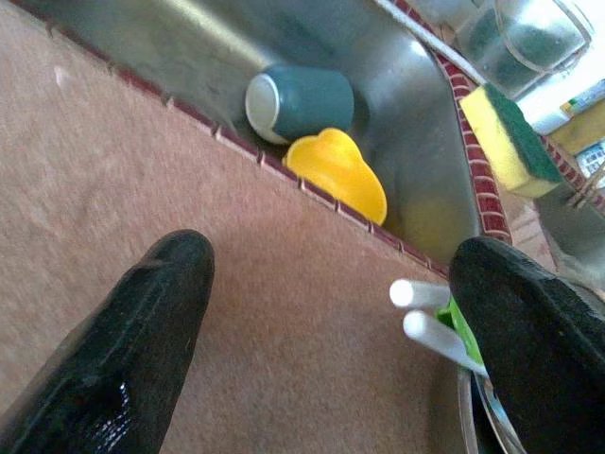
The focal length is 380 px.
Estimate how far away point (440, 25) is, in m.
0.432
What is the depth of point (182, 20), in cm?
40.8
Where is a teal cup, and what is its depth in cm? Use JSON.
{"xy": [295, 101], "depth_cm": 36.8}
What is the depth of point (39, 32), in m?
0.121
